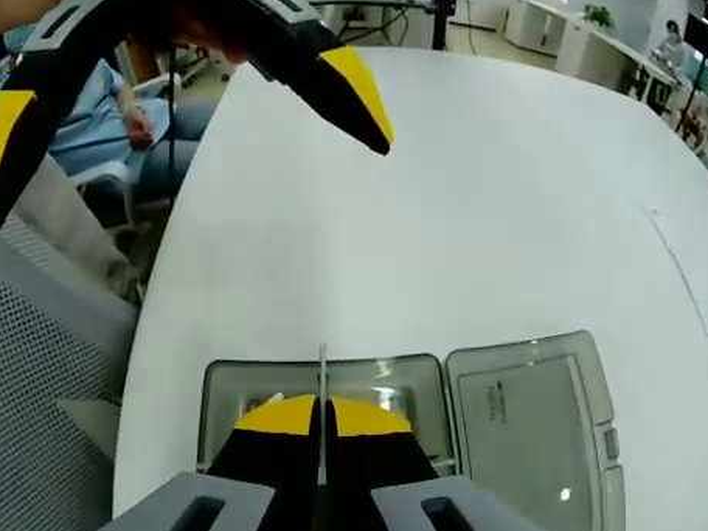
### Tell me if the surface at (578, 382) is beyond 0.1m from the camera.
A: Yes B: No
A

### whether the surface at (583, 266) is farther from the viewer than the surface at (210, 353)
A: No B: Yes
B

### Can you tell me whether the surface at (502, 348) or the surface at (413, 160) is closer to the camera?
A: the surface at (413, 160) B: the surface at (502, 348)
B

### Based on this photo, what's the distance between the surface at (548, 258) and the surface at (583, 266)?
A: 0.084m B: 0.041m C: 0.020m
B

### Of the surface at (503, 392) and the surface at (548, 258), which lies nearer to the camera?
A: the surface at (548, 258) B: the surface at (503, 392)
B

### Kindly provide the distance between the surface at (502, 348) and the surface at (413, 160).
A: 0.217m B: 0.146m
A

